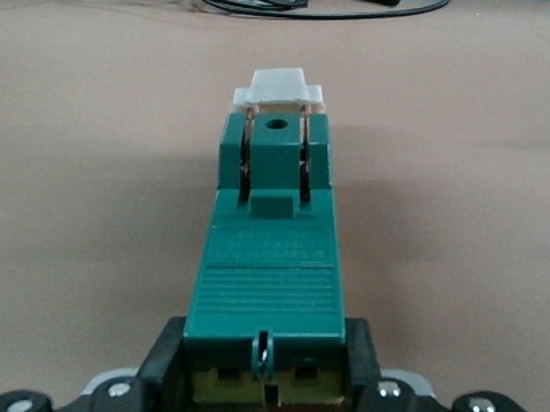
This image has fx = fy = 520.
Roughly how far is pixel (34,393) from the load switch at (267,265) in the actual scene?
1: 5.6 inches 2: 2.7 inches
2
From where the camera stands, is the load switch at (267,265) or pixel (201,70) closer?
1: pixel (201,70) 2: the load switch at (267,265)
2
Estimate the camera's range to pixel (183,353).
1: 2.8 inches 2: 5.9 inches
2
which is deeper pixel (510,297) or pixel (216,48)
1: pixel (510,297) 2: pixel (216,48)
2
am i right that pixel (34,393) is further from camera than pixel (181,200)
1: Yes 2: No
2
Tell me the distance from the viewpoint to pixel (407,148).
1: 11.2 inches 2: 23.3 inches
1
